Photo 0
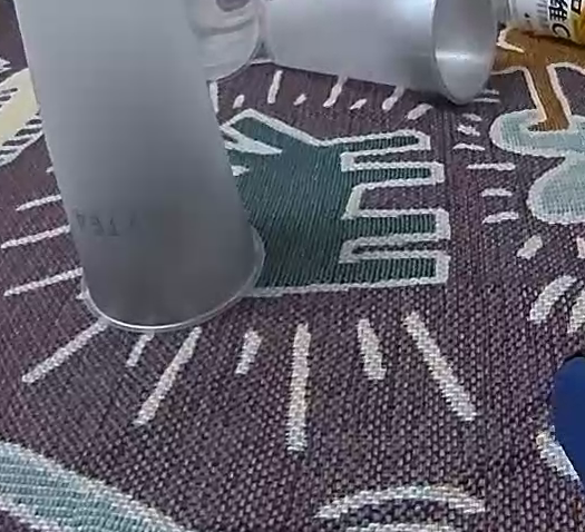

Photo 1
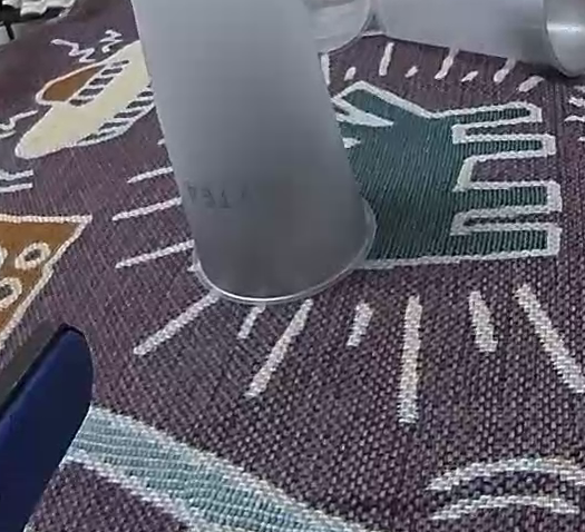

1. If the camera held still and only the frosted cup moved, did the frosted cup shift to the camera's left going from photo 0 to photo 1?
no
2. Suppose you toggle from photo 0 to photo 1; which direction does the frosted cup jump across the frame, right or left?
right
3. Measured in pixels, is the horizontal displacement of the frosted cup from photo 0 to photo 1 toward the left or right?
right
